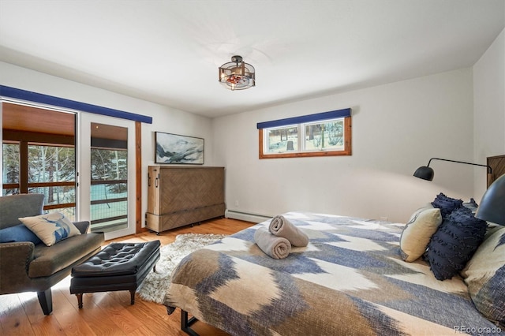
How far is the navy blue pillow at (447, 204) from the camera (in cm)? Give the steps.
Edge pixels: (441, 215), (463, 201)
Real span: about 18.6 cm
Span in the image = sqrt((463 - 441)^2 + (215 - 201)^2) = 26 px
Focal length: about 200 px
Depth = focal length * real span / span in the image = 200 * 18.6 / 26 = 143.1 cm
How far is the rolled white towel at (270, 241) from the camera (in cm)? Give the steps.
Edge pixels: (254, 234), (289, 253)
Real span: about 28.3 cm
Span in the image = sqrt((289 - 254)^2 + (253 - 234)^2) = 40 px
Depth = focal length * real span / span in the image = 200 * 28.3 / 40 = 141.5 cm
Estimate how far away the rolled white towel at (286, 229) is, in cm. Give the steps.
Edge pixels: (270, 221), (308, 243)
Real span: about 32.9 cm
Span in the image = sqrt((308 - 270)^2 + (243 - 221)^2) = 44 px
Depth = focal length * real span / span in the image = 200 * 32.9 / 44 = 149.5 cm
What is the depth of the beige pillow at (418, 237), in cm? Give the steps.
Edge pixels: (432, 206), (403, 259)
Real span: about 38.9 cm
Span in the image = sqrt((432 - 403)^2 + (259 - 206)^2) = 60 px
Depth = focal length * real span / span in the image = 200 * 38.9 / 60 = 129.7 cm
